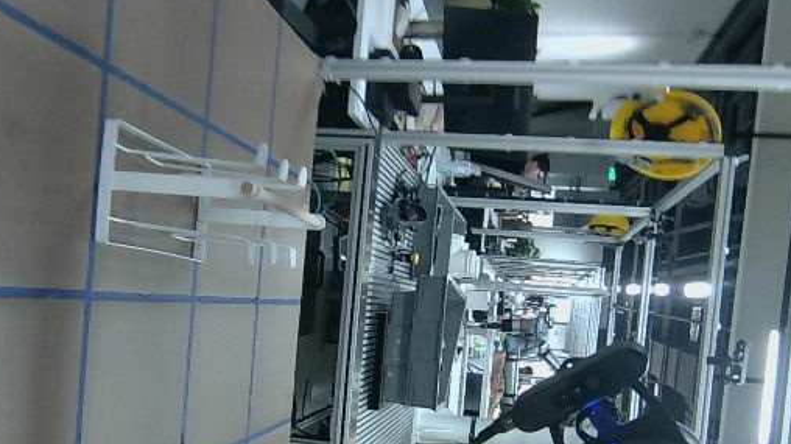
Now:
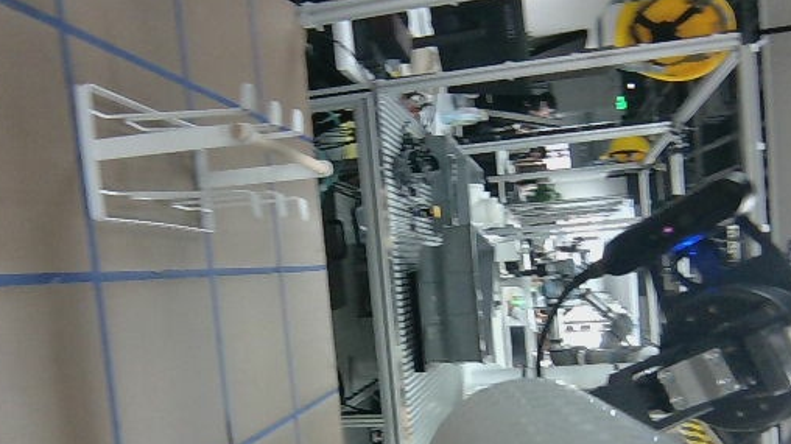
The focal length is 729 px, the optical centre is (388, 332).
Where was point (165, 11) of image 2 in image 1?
[198, 53]
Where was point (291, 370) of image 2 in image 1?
[251, 398]
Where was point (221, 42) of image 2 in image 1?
[244, 85]
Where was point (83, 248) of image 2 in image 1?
[82, 267]
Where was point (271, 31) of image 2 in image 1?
[293, 81]
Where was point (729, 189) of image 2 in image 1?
moved
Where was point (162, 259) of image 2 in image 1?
[151, 284]
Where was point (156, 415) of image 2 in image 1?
[118, 430]
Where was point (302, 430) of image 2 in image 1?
out of view
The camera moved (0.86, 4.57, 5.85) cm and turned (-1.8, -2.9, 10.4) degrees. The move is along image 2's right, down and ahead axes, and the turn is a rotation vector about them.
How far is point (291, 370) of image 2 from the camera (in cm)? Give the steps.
Match in image 1: (251, 398)
Lens distortion: small
Without the rotation = (251, 398) rotated by (1.8, 2.9, -10.4) degrees = (301, 395)
Shift in y = 395 - 370 = 25 px
Pixels from centre = 395 - 332 = 63 px
Depth = (focal length · move down - pixels from centre · move ahead) / shift = (729 · 4.57 - 63 · 5.85) / 25 = (3331.53 - 368.55) / 25 = 2962.98 / 25 = 118.5 cm
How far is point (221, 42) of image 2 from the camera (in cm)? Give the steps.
Match in image 1: (244, 85)
Lens distortion: small
Without the rotation = (244, 85) rotated by (1.8, 2.9, -10.4) degrees = (236, 89)
Shift in y = 89 - 42 = 47 px
Pixels from centre = 89 - 332 = -243 px
Depth = (focal length · move down - pixels from centre · move ahead) / shift = (729 · 4.57 - (-243) · 5.85) / 47 = (3331.53 - (-1421.55)) / 47 = 4753.08 / 47 = 101.1 cm
